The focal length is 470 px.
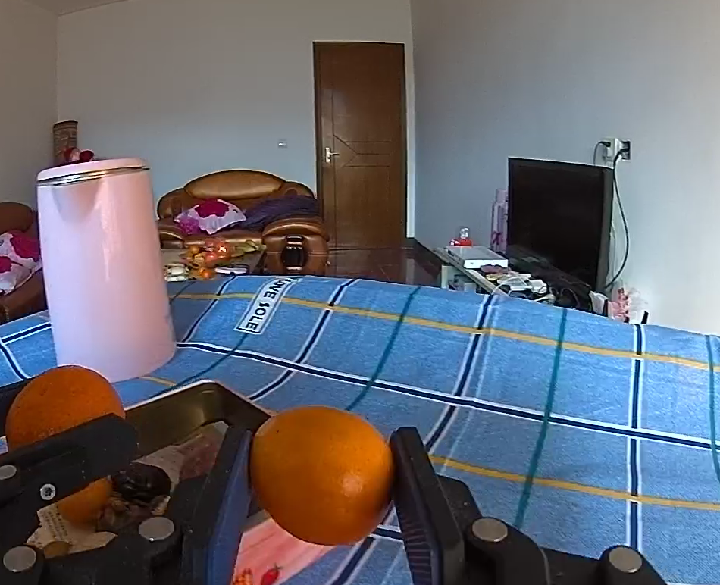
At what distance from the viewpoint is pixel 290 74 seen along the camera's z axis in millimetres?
3979

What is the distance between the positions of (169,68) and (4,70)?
156.1cm

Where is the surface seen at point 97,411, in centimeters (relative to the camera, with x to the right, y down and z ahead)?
(-8.7, 3.9, 13.3)

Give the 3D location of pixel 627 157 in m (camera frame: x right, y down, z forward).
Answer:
(0.990, -0.505, 1.465)

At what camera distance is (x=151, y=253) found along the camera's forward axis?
43.2cm

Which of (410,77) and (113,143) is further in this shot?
(410,77)

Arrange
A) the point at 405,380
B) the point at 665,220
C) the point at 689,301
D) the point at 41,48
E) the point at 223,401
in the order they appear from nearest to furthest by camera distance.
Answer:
the point at 223,401 < the point at 405,380 < the point at 689,301 < the point at 665,220 < the point at 41,48

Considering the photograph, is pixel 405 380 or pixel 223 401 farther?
pixel 405 380

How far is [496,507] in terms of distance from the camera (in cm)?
25.8

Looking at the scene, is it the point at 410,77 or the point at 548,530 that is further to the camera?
the point at 410,77

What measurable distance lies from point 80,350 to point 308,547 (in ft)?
1.043

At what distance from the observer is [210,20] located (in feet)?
12.101

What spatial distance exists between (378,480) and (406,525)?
13mm

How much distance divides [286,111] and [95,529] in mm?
4299

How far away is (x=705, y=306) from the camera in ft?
3.710

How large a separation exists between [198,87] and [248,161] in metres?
0.876

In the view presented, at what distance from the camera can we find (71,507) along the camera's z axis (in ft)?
0.688

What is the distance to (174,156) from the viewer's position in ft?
13.012

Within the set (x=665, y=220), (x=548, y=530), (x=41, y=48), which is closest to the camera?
(x=548, y=530)

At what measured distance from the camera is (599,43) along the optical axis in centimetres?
148.3

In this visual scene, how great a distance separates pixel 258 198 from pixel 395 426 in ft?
12.028

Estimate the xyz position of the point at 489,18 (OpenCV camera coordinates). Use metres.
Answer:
(0.820, -1.675, 2.423)

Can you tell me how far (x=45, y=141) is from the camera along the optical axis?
3482 millimetres
